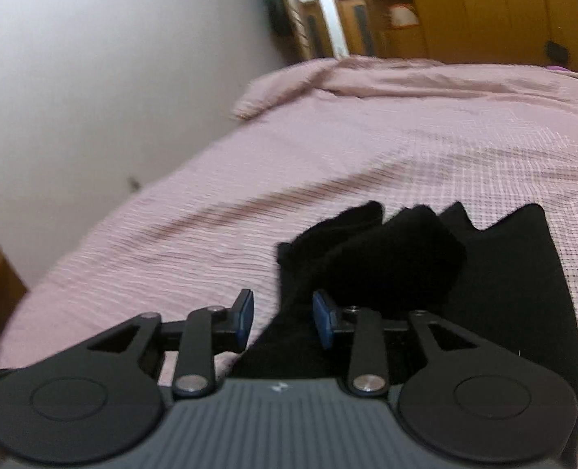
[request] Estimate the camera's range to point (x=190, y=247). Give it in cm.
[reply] I'd say 38.7 cm.
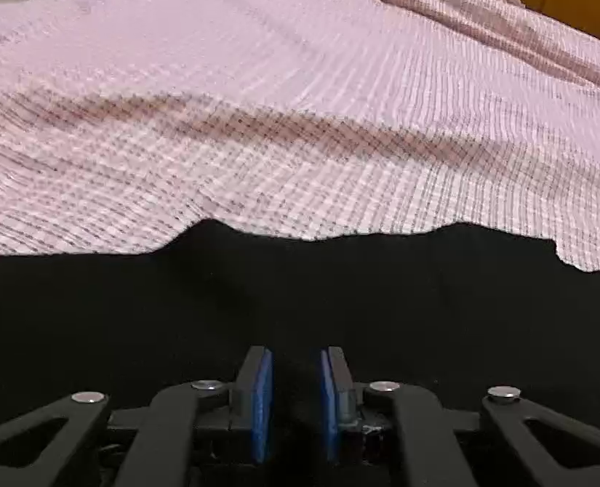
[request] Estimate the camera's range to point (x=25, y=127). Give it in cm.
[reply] I'd say 31.2 cm.
